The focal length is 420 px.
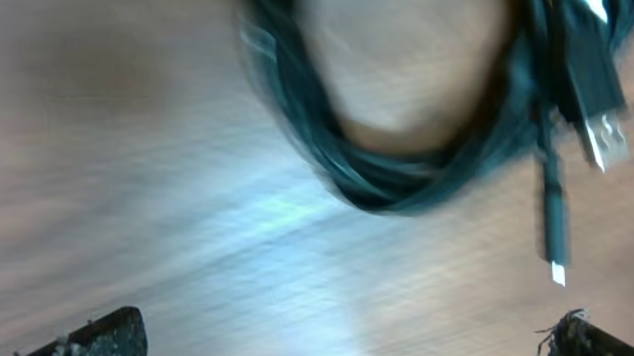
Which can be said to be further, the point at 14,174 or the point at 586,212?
the point at 586,212

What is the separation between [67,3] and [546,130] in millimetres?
152

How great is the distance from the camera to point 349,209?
156 mm

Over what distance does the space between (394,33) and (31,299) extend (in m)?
0.154

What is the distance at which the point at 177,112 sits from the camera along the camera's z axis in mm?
130

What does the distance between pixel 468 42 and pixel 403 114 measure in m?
0.031

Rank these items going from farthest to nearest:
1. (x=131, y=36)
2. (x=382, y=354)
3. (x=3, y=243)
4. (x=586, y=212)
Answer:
(x=382, y=354) → (x=586, y=212) → (x=3, y=243) → (x=131, y=36)

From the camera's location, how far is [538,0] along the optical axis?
12.0 centimetres

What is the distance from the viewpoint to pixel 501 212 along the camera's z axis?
0.555 feet

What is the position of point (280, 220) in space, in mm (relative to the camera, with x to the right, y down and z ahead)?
(-13, 15, 154)

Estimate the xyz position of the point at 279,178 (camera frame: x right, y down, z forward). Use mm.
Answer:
(-13, 0, 146)

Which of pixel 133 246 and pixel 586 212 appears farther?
pixel 586 212

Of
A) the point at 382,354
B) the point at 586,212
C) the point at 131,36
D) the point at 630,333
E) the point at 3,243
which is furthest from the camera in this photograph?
the point at 630,333

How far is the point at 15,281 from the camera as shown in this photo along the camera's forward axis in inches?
5.87

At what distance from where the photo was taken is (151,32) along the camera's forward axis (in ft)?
0.390

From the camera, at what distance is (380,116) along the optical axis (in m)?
0.141

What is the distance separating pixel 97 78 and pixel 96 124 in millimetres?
14

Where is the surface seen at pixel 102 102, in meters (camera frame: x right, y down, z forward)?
(-0.061, -0.022, 0.126)

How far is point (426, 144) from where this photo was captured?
148mm

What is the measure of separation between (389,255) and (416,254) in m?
0.012

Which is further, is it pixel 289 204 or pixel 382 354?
pixel 382 354

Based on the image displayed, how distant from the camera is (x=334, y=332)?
186mm

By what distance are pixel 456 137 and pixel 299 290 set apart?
8.7 cm
